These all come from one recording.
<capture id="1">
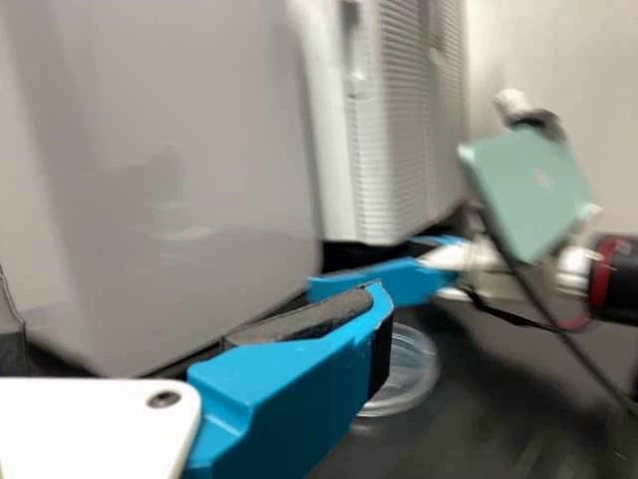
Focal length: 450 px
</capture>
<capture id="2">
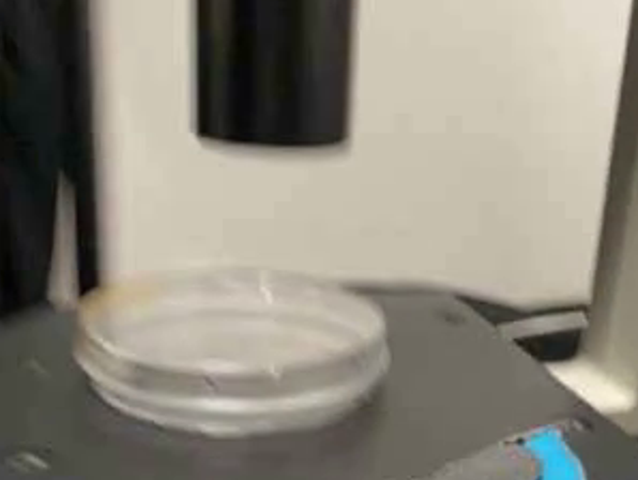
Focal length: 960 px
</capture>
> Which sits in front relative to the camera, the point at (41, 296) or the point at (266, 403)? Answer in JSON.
{"estimate": "point at (266, 403)"}
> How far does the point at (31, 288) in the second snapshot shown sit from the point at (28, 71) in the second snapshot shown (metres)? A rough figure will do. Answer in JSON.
{"estimate_m": 0.22}
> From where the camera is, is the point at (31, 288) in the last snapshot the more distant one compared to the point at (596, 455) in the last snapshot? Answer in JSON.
{"estimate": true}
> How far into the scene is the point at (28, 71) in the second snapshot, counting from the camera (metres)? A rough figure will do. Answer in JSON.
{"estimate_m": 0.99}
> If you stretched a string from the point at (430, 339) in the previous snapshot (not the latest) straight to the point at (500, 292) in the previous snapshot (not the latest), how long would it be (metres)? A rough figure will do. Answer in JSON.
{"estimate_m": 0.08}
